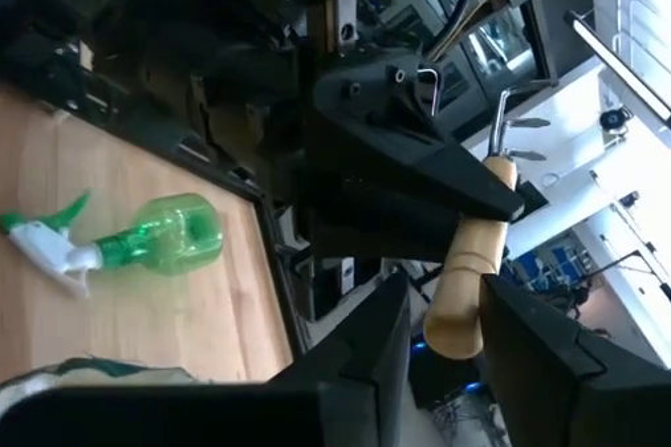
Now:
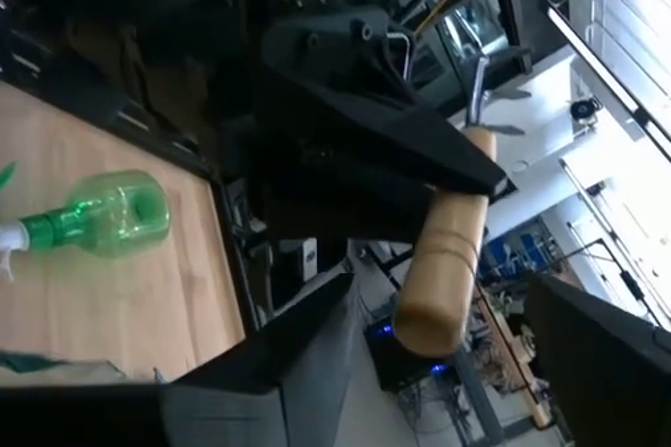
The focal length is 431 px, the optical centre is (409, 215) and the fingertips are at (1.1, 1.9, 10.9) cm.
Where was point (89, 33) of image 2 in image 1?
[160, 75]
